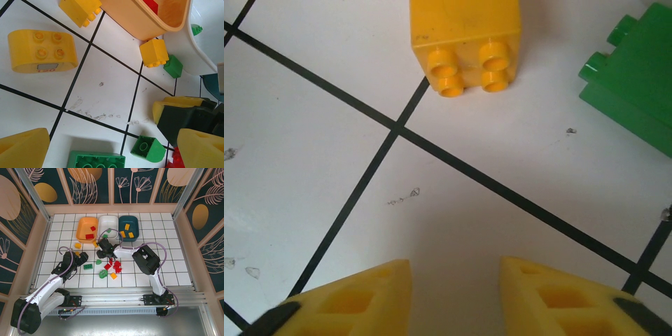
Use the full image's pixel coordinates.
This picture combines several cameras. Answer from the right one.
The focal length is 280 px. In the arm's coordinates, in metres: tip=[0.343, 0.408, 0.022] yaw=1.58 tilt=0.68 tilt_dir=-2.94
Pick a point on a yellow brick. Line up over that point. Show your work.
Yellow brick: at (464, 42)
Going straight down, the gripper lands at: (456, 270)
Gap right in the picture: about 0.010 m
Gap up in the picture: about 0.067 m
Picture right, in the arm's axes = (cos(yaw), sin(yaw)) = (cos(1.58), sin(1.58)) = (-0.009, 1.000)
Picture up, in the arm's axes = (-sin(yaw), cos(yaw)) = (-1.000, -0.009)
Move = gap right * picture right + gap up * picture up = 0.010 * (-0.009, 1.000) + 0.067 * (-1.000, -0.009) = (-0.067, 0.009) m
New position = tip + move = (0.343, 0.408) + (-0.067, 0.009) = (0.276, 0.417) m
Length of the move = sqrt((-0.067)^2 + 0.009^2) = 0.068 m
Lined up before the move (within 0.02 m)? 0.068 >= 0.02, so no
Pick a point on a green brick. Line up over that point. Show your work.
Green brick: at (638, 84)
Going straight down, the gripper lands at: (456, 270)
Gap right in the picture: about 0.061 m
Gap up in the picture: about 0.057 m
Picture right, in the arm's axes = (cos(yaw), sin(yaw)) = (cos(1.58), sin(1.58)) = (-0.009, 1.000)
Picture up, in the arm's axes = (-sin(yaw), cos(yaw)) = (-1.000, -0.009)
Move = gap right * picture right + gap up * picture up = 0.061 * (-0.009, 1.000) + 0.057 * (-1.000, -0.009) = (-0.058, 0.060) m
New position = tip + move = (0.343, 0.408) + (-0.058, 0.060) = (0.285, 0.468) m
Length of the move = sqrt((-0.058)^2 + 0.060^2) = 0.083 m
Lined up before the move (within 0.02 m)? 0.083 >= 0.02, so no
